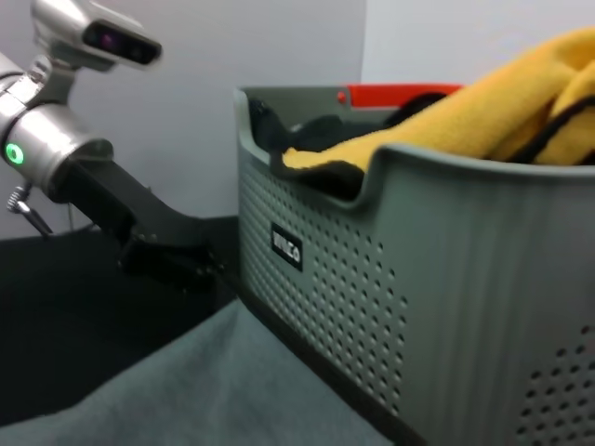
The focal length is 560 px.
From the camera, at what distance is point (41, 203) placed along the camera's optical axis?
66.1 cm

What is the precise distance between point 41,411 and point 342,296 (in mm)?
214

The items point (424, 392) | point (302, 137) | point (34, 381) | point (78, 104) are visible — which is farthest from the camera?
point (78, 104)

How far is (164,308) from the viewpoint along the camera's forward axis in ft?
1.67

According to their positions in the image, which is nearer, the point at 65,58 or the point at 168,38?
the point at 65,58

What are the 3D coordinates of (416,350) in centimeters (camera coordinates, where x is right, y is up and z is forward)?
(5.3, -6.0, 26.9)

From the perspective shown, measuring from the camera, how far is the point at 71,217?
2.226 ft

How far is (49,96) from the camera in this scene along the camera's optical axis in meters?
0.45

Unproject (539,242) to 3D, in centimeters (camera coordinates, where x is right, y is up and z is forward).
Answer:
(9.2, -0.7, 22.1)

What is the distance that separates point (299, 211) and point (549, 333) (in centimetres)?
16.5

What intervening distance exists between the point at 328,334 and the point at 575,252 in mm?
156

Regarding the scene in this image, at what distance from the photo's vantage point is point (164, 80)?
2.224 feet

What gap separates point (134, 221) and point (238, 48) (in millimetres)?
355

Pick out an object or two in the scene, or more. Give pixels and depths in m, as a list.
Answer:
- box (372,280): 0.287 m
- towel (215,381): 0.394 m

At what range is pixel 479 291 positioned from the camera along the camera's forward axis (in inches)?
9.23

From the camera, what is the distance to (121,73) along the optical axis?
2.150 feet

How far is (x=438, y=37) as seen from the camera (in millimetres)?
642

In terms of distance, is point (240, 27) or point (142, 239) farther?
point (240, 27)
